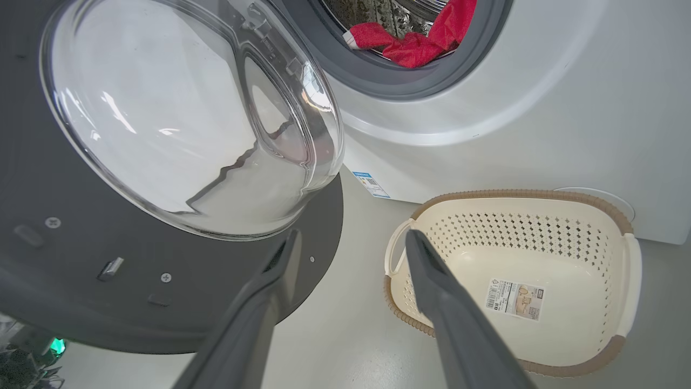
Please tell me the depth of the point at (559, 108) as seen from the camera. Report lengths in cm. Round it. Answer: about 27 centimetres
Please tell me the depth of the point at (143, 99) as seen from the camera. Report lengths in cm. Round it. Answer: about 18 centimetres
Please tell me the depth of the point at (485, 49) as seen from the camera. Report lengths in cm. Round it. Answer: about 28 centimetres
